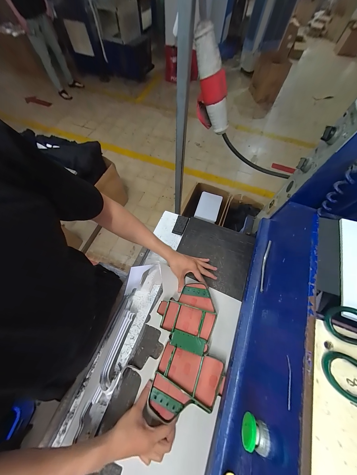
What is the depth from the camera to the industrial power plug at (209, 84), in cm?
45.5
